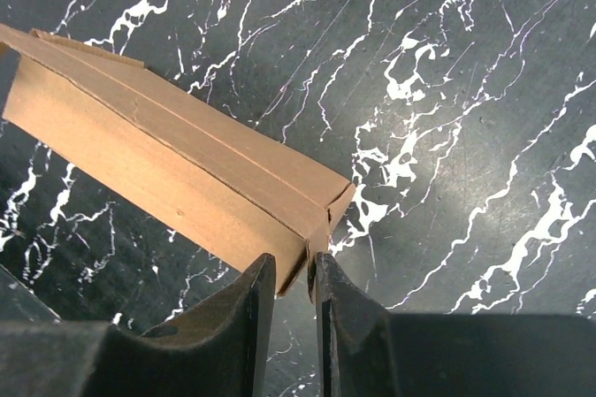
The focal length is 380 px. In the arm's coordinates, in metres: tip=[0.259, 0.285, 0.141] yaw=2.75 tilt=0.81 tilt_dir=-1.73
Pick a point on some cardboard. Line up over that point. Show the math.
Cardboard: pixel (253, 201)
Spot straight below the gripper: (308, 249)
Error right in the image ≈ -0.018 m
Error up in the image ≈ 0.023 m
Image right, in the arm's axes = (cos(yaw), sin(yaw)) = (cos(2.75), sin(2.75)) = (-0.924, 0.382)
Image up, in the arm's axes = (-sin(yaw), cos(yaw)) = (-0.382, -0.924)
Move = error right × image right + error up × image up = -0.018 × (-0.924, 0.382) + 0.023 × (-0.382, -0.924) = (0.008, -0.028) m
Target = tip + move = (0.259, 0.285) + (0.008, -0.028) = (0.267, 0.257) m
Length of the move = √(0.008² + (-0.028)²) = 0.029 m
Lined up before the move (within 0.02 m)? 0.029 ≥ 0.02, so no
